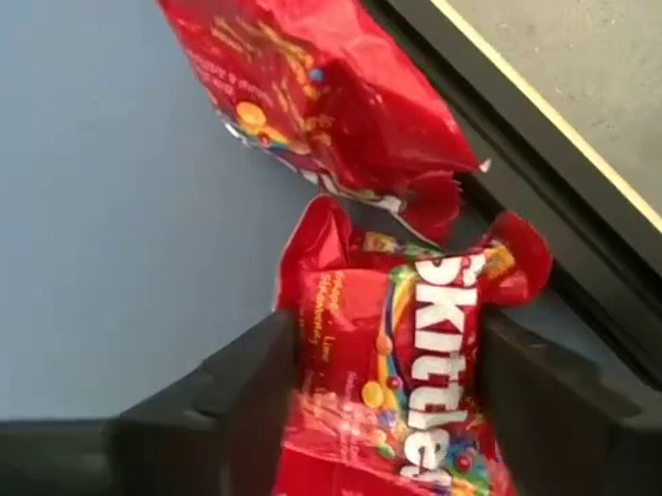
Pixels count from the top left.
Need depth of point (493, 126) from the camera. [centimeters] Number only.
8.7
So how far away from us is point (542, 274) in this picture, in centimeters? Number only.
8.2
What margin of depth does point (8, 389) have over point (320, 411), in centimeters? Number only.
2.2
